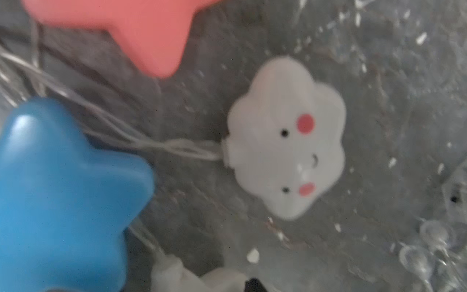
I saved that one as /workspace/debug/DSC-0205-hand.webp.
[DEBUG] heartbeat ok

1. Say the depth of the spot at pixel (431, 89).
About 6.4 inches
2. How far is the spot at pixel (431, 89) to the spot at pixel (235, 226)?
About 5.3 inches
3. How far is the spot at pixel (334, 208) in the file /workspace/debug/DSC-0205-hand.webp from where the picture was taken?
About 5.7 inches
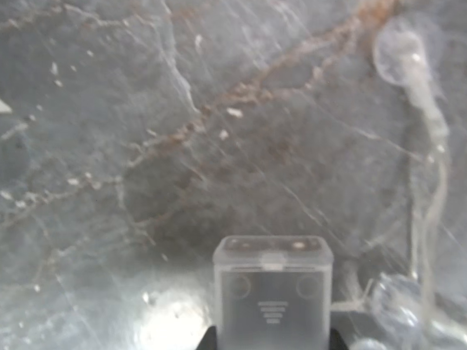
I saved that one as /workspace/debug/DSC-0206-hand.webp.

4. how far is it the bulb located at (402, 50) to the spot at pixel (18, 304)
About 5.9 inches
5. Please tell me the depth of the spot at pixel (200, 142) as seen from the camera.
About 3.6 inches
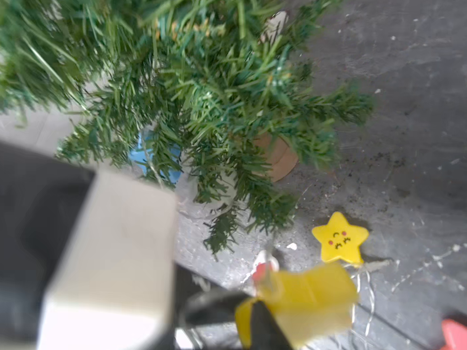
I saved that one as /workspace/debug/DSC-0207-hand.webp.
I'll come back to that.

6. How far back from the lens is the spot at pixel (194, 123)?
About 6.0 inches
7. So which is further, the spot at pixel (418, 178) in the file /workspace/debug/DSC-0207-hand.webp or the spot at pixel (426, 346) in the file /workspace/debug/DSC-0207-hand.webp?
The spot at pixel (418, 178) in the file /workspace/debug/DSC-0207-hand.webp
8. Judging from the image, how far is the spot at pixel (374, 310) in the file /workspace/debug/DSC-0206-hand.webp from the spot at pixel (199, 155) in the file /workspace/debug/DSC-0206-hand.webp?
About 3.0 inches
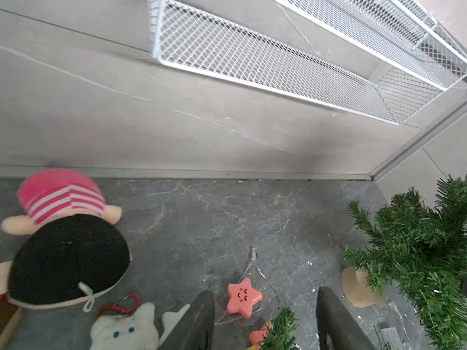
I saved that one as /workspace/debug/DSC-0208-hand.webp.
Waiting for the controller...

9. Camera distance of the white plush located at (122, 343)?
About 11.3 inches
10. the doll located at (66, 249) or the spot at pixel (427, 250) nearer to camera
The doll located at (66, 249)
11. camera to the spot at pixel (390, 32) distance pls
About 13.3 inches
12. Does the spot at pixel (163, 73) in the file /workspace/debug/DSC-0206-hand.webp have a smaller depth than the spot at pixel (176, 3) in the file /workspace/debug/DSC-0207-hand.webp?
Yes
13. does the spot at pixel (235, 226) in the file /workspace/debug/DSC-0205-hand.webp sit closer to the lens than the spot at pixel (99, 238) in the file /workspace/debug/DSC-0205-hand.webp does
No
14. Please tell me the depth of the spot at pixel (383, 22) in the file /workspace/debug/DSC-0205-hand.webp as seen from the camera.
About 5.1 inches
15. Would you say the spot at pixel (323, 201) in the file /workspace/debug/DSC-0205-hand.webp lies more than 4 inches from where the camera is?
Yes
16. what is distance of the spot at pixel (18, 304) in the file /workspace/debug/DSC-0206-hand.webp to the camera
About 4.3 inches
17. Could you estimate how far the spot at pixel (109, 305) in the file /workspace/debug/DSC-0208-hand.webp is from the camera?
About 13.2 inches
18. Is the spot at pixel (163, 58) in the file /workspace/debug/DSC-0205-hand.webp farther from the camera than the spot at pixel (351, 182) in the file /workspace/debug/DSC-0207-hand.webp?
No
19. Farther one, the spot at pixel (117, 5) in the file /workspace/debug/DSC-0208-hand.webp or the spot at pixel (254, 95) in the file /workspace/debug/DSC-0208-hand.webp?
The spot at pixel (254, 95) in the file /workspace/debug/DSC-0208-hand.webp
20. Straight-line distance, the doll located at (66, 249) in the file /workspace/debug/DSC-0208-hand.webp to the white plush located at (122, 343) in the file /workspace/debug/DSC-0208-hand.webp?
About 4.8 inches
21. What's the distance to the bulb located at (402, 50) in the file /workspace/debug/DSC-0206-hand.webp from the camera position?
About 3.0 inches
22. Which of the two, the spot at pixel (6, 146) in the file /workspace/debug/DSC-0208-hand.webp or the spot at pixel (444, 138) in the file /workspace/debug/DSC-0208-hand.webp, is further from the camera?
The spot at pixel (444, 138) in the file /workspace/debug/DSC-0208-hand.webp
